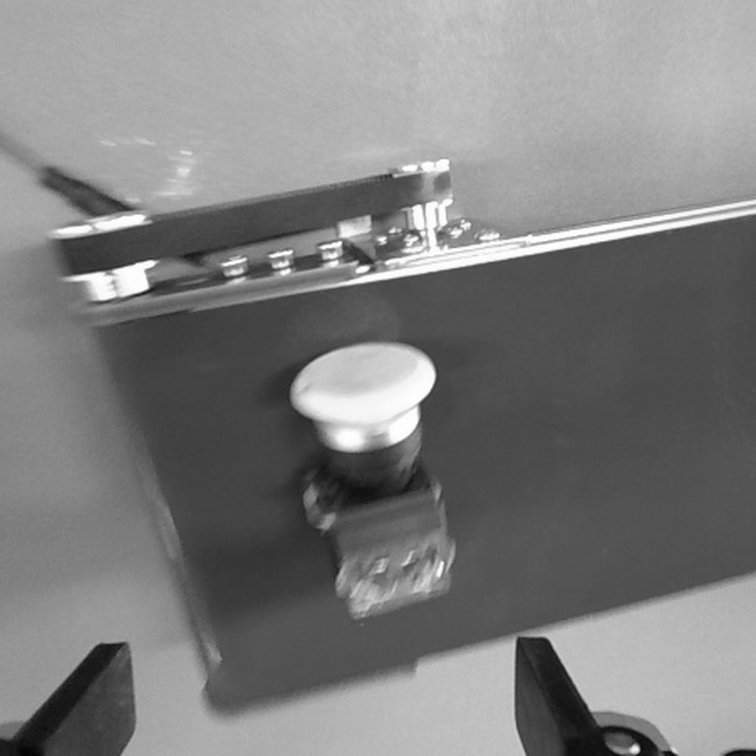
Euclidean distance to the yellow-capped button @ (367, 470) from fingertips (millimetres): 55
